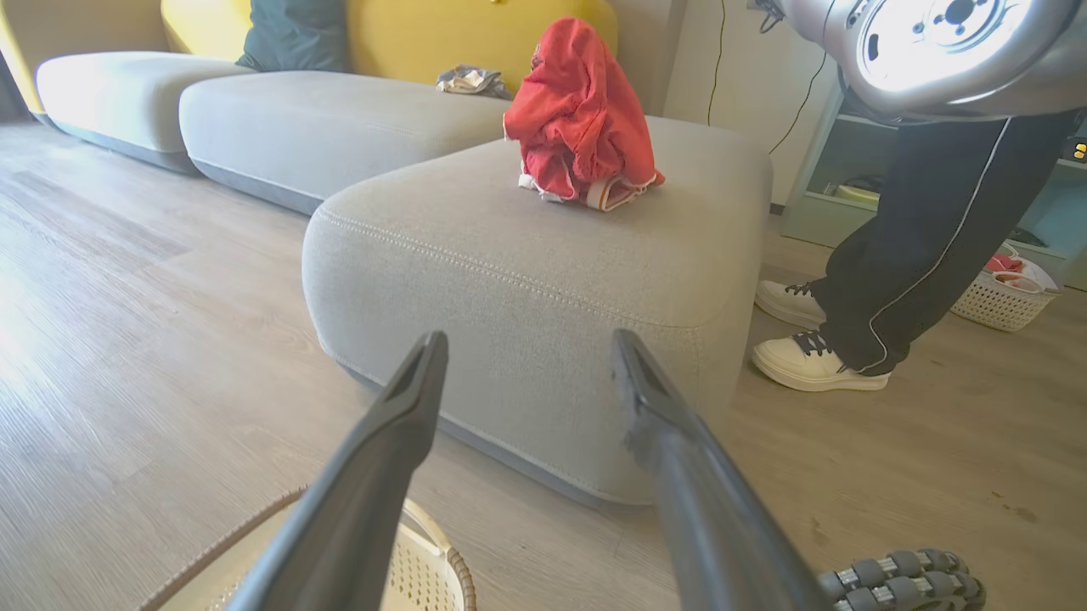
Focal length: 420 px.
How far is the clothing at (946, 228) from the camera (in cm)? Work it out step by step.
Physical size ≈ 17.3 cm
Endpoints: (884, 185), (989, 257)
Size in the image = sqrt((989 - 884)^2 + (257 - 185)^2) = 127 px
Depth = focal length * physical size / size in the image = 420 * 17.3 / 127 = 57.2 cm
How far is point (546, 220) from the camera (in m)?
0.48
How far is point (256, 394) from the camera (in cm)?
69.2
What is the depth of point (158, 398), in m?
0.66
